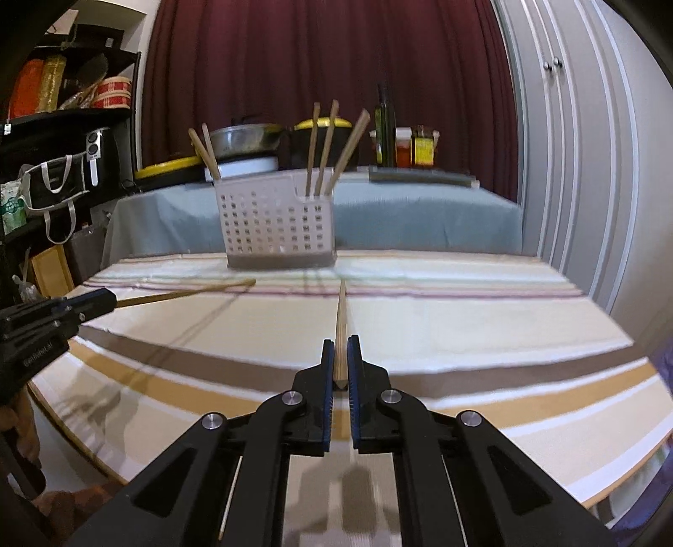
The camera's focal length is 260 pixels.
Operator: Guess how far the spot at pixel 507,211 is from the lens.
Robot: 511 millimeters
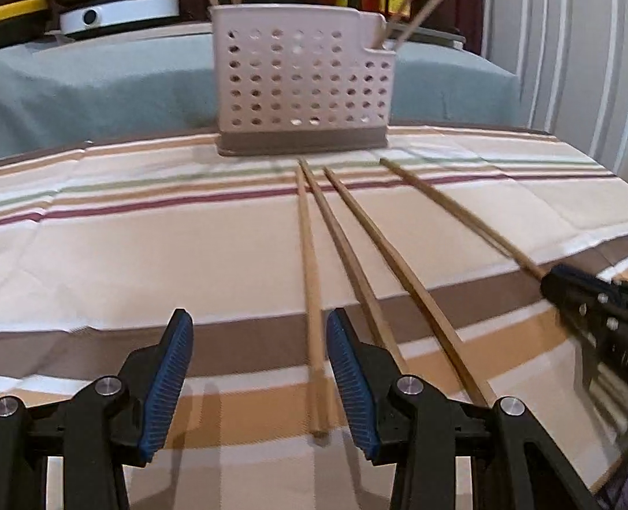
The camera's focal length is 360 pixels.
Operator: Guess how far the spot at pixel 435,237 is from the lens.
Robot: 244 millimeters
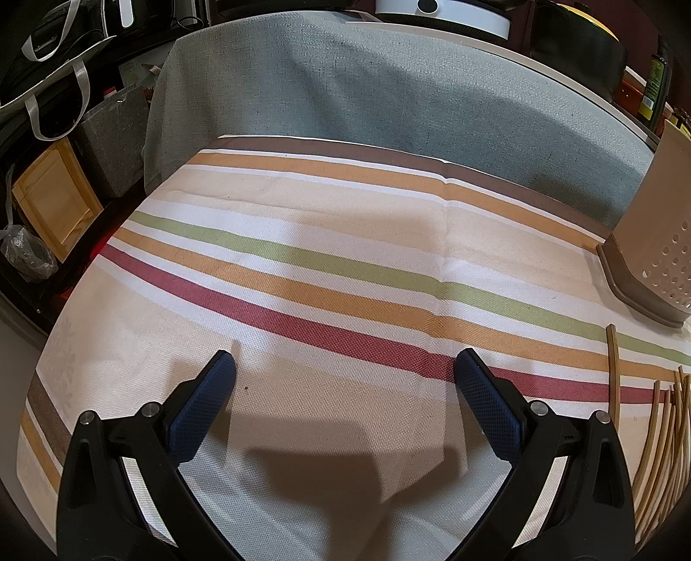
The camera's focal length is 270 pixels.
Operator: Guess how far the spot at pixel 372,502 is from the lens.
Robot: 78 millimeters
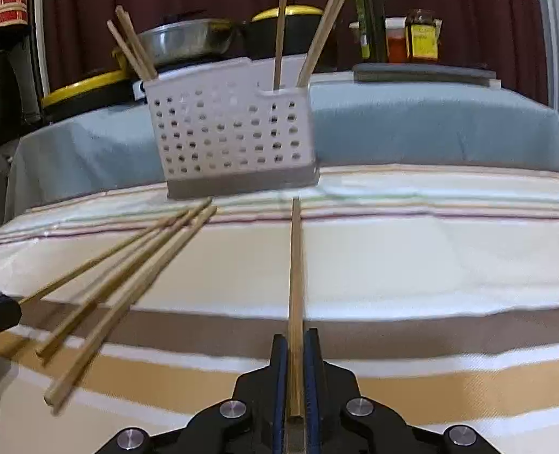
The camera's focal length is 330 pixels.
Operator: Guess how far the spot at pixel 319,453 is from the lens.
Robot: 64 millimeters
